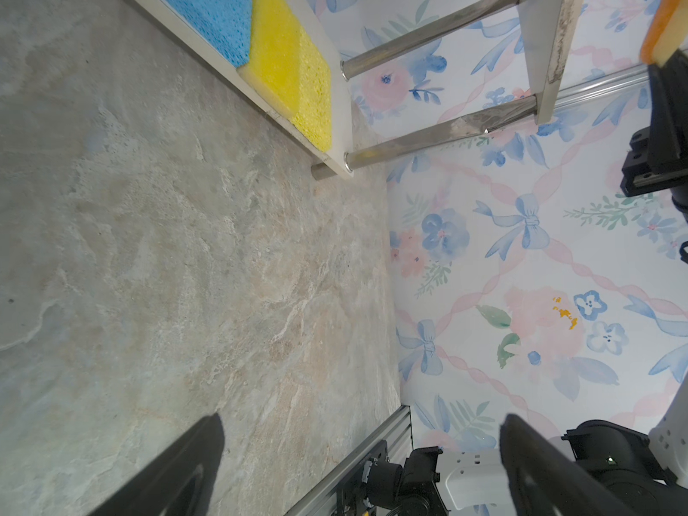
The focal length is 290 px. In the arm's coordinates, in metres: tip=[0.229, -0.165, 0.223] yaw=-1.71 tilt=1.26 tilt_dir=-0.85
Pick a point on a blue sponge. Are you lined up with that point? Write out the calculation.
Blue sponge: at (219, 18)
Going straight down, the gripper lands at: (51, 406)
Error right in the picture: about 0.001 m
Error up in the picture: about 0.274 m
Picture right, in the arm's axes = (cos(yaw), sin(yaw)) = (cos(-1.71), sin(-1.71)) = (-0.139, -0.990)
Picture up, in the arm's axes = (-sin(yaw), cos(yaw)) = (0.990, -0.139)
Move = error right * picture right + error up * picture up = 0.001 * (-0.139, -0.990) + 0.274 * (0.990, -0.139) = (0.271, -0.039) m
Target = tip + move = (0.229, -0.165) + (0.271, -0.039) = (0.500, -0.204) m
Length of the move = sqrt(0.271^2 + (-0.039)^2) = 0.274 m
Lined up (within 0.02 m)? 0.274 >= 0.02, so no
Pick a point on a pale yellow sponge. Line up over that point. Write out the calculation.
Pale yellow sponge: at (311, 121)
Going straight down, the gripper lands at: (51, 406)
Error right in the picture: about 0.130 m
Error up in the picture: about 0.288 m
Picture right, in the arm's axes = (cos(yaw), sin(yaw)) = (cos(-1.71), sin(-1.71)) = (-0.139, -0.990)
Picture up, in the arm's axes = (-sin(yaw), cos(yaw)) = (0.990, -0.139)
Move = error right * picture right + error up * picture up = 0.130 * (-0.139, -0.990) + 0.288 * (0.990, -0.139) = (0.267, -0.169) m
Target = tip + move = (0.229, -0.165) + (0.267, -0.169) = (0.496, -0.334) m
Length of the move = sqrt(0.267^2 + (-0.169)^2) = 0.316 m
Lined up before moving (within 0.02 m)? 0.316 >= 0.02, so no
